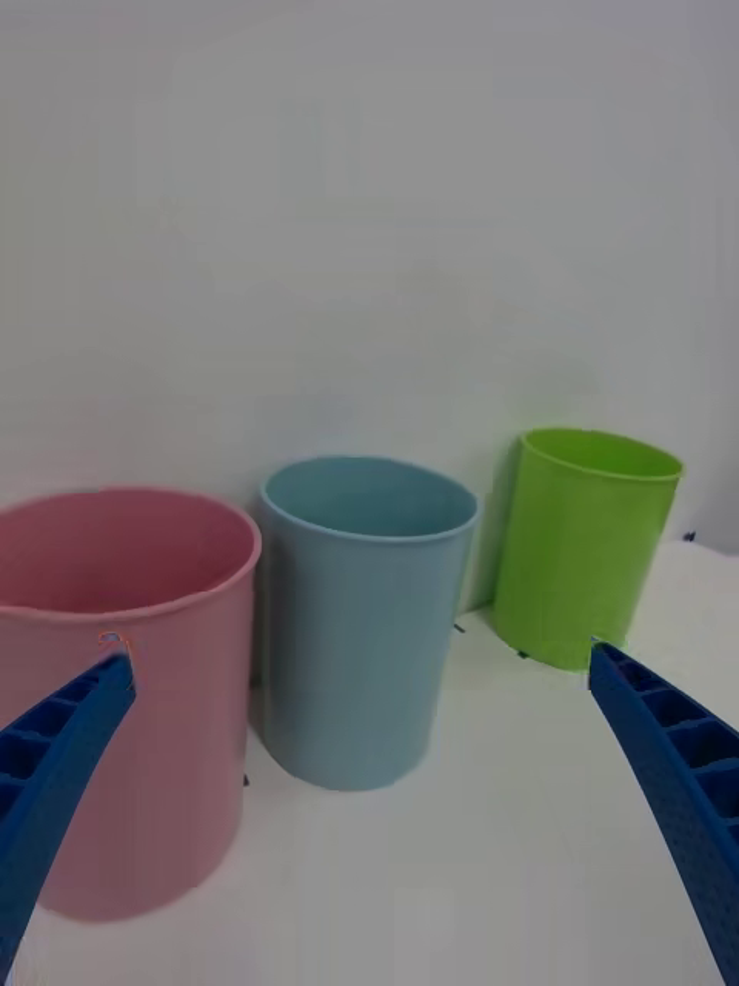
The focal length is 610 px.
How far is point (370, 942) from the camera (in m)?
0.366
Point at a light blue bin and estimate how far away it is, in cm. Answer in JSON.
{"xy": [361, 630], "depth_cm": 41.5}
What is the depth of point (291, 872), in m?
0.403
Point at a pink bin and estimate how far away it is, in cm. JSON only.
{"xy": [173, 740], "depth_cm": 32.9}
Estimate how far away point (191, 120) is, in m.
0.380
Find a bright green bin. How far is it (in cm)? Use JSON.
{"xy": [585, 538], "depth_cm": 58.9}
